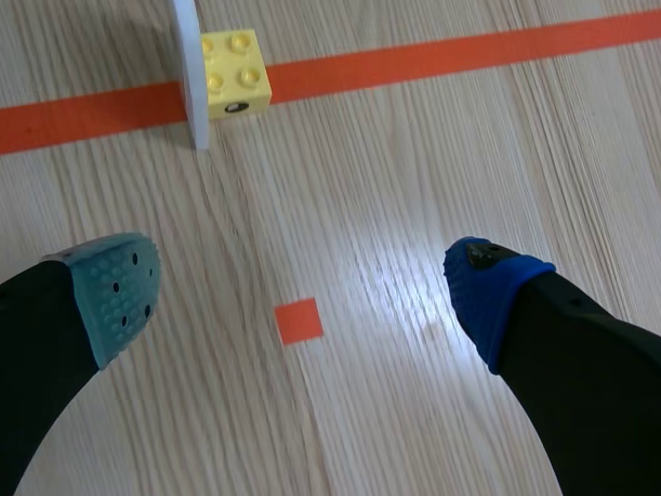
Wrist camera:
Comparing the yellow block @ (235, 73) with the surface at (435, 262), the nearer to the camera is the yellow block @ (235, 73).
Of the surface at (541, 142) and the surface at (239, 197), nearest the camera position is the surface at (239, 197).
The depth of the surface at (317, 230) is 21.0 cm.
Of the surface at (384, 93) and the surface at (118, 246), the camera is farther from the surface at (384, 93).
